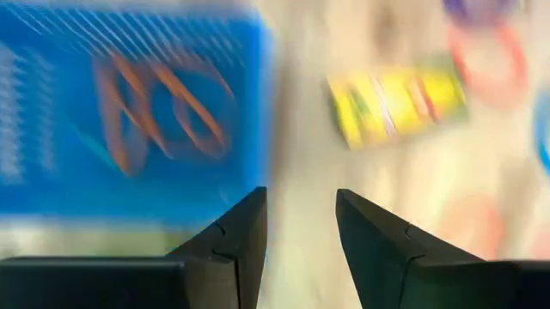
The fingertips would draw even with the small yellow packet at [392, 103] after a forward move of 0.105 m.
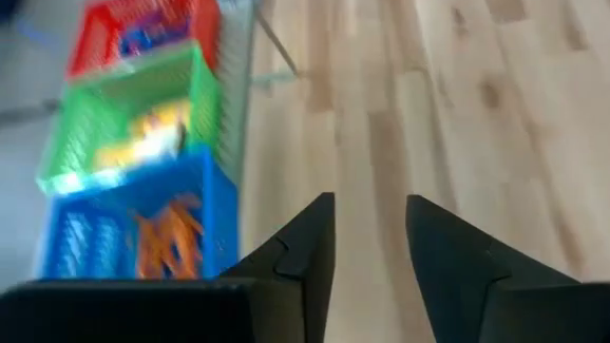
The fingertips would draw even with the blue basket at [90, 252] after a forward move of 0.151 m.
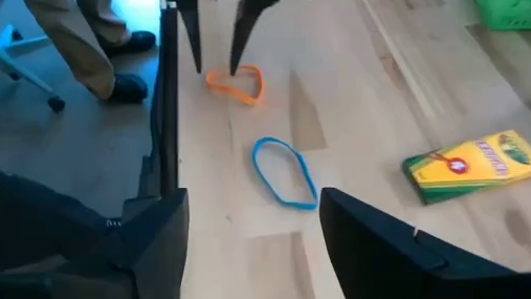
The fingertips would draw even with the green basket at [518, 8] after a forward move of 0.266 m.
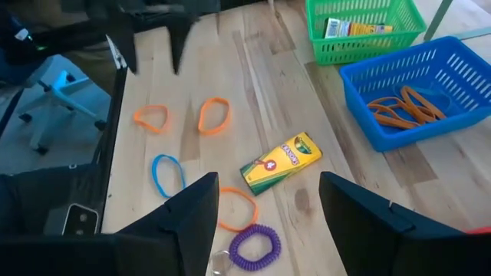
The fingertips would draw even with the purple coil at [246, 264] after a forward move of 0.098 m.
